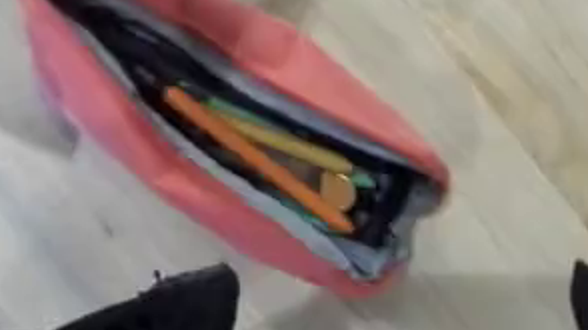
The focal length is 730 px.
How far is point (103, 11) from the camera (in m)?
0.324
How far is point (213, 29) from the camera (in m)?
0.340
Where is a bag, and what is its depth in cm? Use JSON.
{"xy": [185, 77], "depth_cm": 36.5}
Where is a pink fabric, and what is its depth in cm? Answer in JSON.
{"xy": [261, 43], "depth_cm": 34.5}
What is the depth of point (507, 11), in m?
0.418
